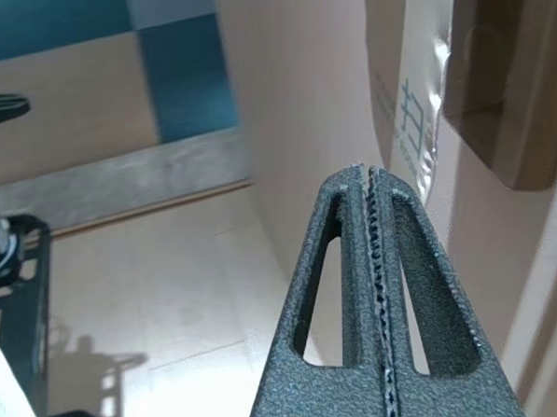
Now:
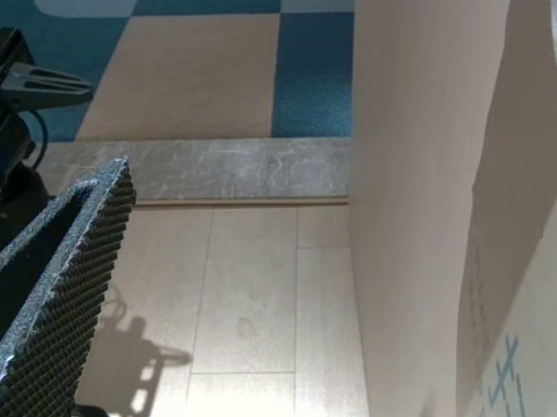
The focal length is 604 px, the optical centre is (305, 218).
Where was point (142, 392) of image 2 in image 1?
[109, 399]
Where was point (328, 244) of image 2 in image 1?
[242, 224]
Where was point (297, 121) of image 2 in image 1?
[180, 125]
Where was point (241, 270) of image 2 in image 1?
[168, 267]
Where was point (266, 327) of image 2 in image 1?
[207, 310]
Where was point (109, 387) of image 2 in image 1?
[75, 405]
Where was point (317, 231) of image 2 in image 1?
[229, 215]
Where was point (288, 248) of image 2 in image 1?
[207, 237]
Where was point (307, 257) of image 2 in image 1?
[226, 240]
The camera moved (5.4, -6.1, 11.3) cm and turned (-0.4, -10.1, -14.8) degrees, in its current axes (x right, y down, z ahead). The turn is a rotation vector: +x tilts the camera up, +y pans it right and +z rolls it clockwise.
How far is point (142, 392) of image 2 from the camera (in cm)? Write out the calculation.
Match in image 1: (109, 399)
Lens distortion: small
With the camera's turn undone = (109, 399) rotated by (0.4, 10.1, 14.8) degrees = (184, 346)
Shift in y = 346 - 392 = -46 px
Pixels from centre = 346 - 218 = 128 px
Depth = (focal length * move down - pixels from centre * move ahead) / shift = (604 * (-6.1) - 128 * 11.3) / (-46) = (-3684.4 - 1446.4) / (-46) = -5130.8 / (-46) = 111.5 cm
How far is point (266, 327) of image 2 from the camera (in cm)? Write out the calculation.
Match in image 1: (207, 310)
Lens distortion: small
With the camera's turn undone = (207, 310) rotated by (0.4, 10.1, 14.8) degrees = (294, 290)
Shift in y = 290 - 327 = -37 px
Pixels from centre = 290 - 218 = 72 px
Depth = (focal length * move down - pixels from centre * move ahead) / shift = (604 * (-6.1) - 72 * 11.3) / (-37) = (-3684.4 - 813.6) / (-37) = -4498 / (-37) = 121.6 cm
